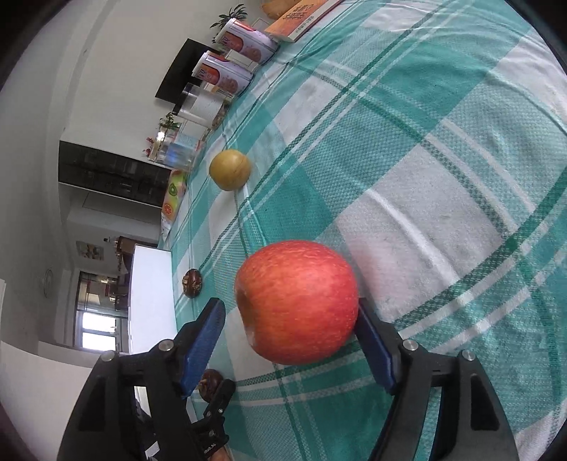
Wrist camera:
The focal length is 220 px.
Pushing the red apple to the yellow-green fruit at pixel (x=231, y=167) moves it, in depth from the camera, farther
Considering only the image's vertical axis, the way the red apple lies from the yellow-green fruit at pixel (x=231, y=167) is down.
